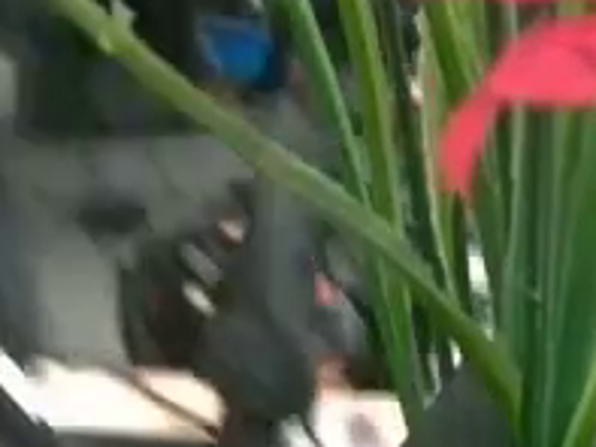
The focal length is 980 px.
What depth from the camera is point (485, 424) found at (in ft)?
0.275

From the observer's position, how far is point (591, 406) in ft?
0.269

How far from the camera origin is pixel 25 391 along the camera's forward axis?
82.3cm

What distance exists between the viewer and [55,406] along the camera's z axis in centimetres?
81.0
